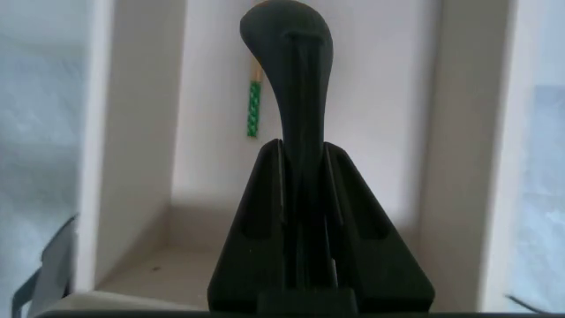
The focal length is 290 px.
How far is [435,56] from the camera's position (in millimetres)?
334

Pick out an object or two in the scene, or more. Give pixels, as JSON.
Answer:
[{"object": "drawer floor", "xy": [380, 105]}, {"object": "utensil", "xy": [289, 53]}]

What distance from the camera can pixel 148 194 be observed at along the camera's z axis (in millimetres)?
350

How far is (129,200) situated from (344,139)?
0.267 meters

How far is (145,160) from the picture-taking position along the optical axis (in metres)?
0.340

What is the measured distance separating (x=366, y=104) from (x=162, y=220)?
30.8 cm

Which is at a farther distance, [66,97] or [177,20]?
[66,97]

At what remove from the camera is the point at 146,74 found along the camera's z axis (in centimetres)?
32.7

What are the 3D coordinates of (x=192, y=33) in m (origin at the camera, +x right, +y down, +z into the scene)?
(-0.119, -0.170, 0.387)

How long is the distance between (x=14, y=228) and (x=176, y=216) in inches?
32.49

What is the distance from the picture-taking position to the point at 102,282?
28.6 cm

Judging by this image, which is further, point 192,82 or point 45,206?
point 45,206

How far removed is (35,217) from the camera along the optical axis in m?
0.858

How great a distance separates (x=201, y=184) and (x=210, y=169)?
0.080ft

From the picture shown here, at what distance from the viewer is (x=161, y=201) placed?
37.8cm

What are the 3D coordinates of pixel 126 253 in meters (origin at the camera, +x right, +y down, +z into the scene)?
(-0.170, 0.104, 0.317)

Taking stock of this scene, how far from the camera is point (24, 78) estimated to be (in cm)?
82.8
